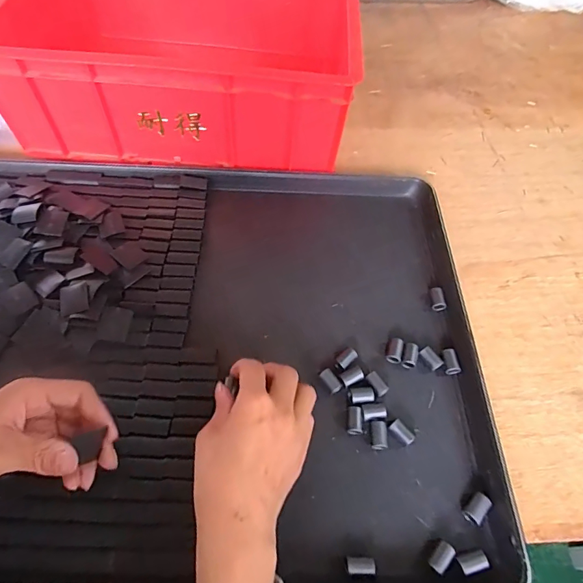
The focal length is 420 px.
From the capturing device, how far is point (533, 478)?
36.2 centimetres

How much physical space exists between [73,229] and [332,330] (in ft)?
0.96

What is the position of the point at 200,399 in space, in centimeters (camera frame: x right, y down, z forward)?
(-7.8, 9.0, 36.3)

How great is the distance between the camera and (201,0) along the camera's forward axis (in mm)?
574

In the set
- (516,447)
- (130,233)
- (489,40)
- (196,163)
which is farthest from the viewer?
(489,40)

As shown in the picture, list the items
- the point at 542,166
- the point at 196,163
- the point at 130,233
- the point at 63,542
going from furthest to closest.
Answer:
the point at 542,166 > the point at 196,163 > the point at 130,233 > the point at 63,542

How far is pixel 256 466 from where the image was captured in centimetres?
28.2

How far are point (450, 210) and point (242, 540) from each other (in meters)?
0.41

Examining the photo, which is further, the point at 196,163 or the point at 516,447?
the point at 196,163

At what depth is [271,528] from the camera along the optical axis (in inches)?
11.23

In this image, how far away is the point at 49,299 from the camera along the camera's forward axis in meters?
0.39

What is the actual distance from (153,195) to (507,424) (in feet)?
1.41

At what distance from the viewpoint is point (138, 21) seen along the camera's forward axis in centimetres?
60.2

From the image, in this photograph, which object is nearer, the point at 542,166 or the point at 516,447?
the point at 516,447

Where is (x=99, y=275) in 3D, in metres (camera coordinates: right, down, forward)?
(-0.189, -0.017, 0.403)

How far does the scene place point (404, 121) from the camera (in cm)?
59.0

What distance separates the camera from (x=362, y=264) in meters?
0.46

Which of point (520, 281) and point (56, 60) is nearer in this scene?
point (56, 60)

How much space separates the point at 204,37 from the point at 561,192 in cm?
56.3

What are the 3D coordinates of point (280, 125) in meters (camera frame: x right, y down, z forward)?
(-0.013, -0.186, 0.448)

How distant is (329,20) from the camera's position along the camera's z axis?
1.943 ft

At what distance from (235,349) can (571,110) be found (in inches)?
24.66

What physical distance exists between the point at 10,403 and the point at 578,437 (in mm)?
456
